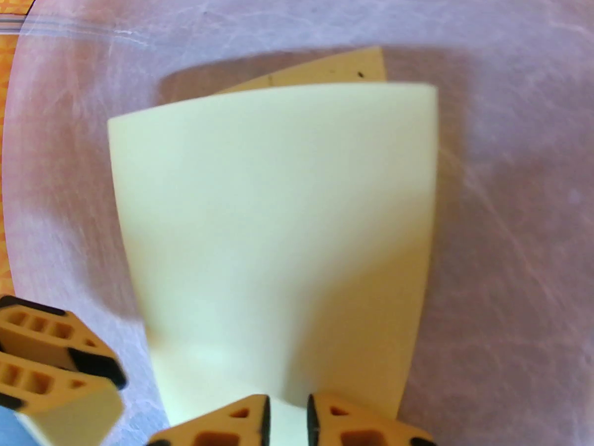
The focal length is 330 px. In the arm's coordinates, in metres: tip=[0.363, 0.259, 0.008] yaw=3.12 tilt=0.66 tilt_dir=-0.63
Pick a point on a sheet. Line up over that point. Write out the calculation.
Sheet: at (277, 216)
Spot straight below the gripper: (291, 395)
Offset right in the picture ≈ -0.001 m
Offset up in the picture ≈ 0.053 m
Picture right, in the arm's axes = (cos(yaw), sin(yaw)) = (cos(3.12), sin(3.12)) = (-1.000, 0.022)
Picture up, in the arm's axes = (-sin(yaw), cos(yaw)) = (-0.022, -1.000)
Move = offset right × picture right + offset up × picture up = -0.001 × (-1.000, 0.022) + 0.053 × (-0.022, -1.000) = (0.000, -0.053) m
Goal = tip + move = (0.363, 0.259) + (0.000, -0.053) = (0.363, 0.206) m
Length of the move = √(0.000² + (-0.053)²) = 0.053 m
Lined up already (within 0.02 m)? 0.053 ≥ 0.02, so no
